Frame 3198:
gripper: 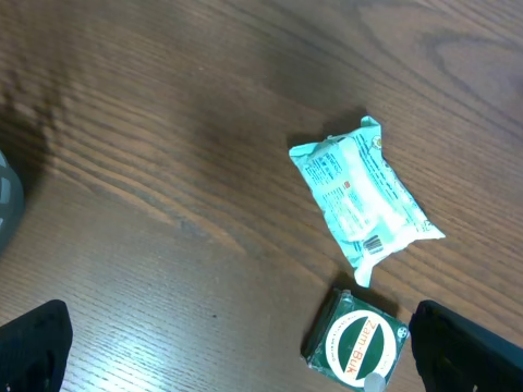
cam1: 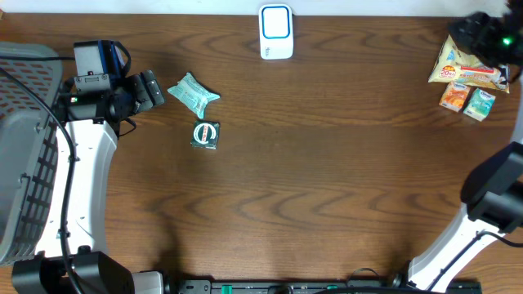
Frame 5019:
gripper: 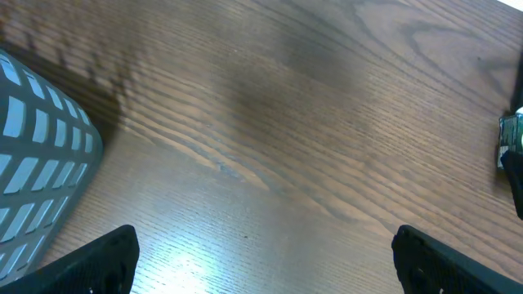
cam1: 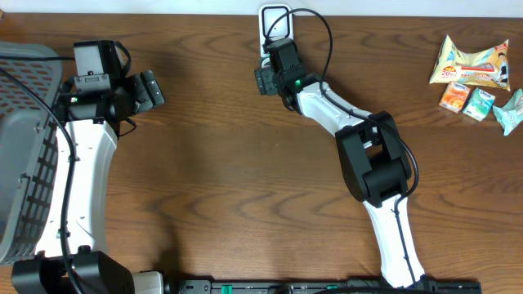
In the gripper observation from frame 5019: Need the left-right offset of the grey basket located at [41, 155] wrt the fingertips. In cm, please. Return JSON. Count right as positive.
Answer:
{"right_cm": -14.7}
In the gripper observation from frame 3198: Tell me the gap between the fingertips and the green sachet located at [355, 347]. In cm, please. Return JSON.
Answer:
{"estimate_cm": 21.0}
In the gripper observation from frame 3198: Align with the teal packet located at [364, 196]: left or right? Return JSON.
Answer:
{"estimate": "right"}
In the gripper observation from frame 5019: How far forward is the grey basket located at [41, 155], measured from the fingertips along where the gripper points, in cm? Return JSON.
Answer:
{"estimate_cm": 8.3}
